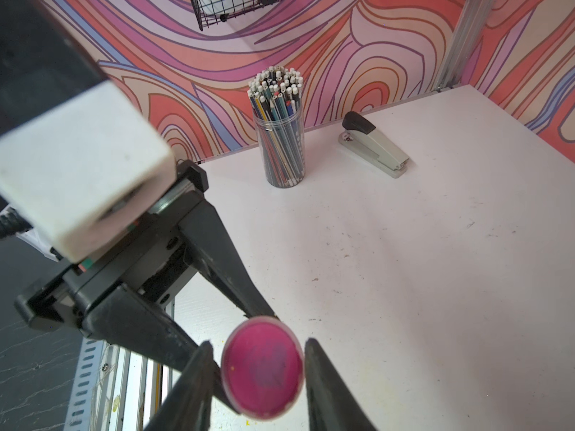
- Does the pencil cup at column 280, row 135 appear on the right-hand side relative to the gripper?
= yes
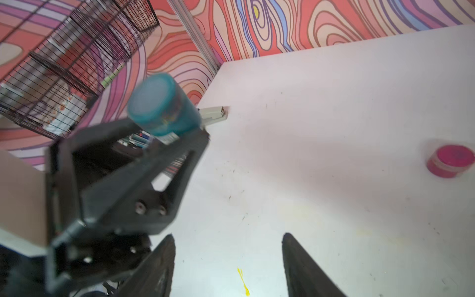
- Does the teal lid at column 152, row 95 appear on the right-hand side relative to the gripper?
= no
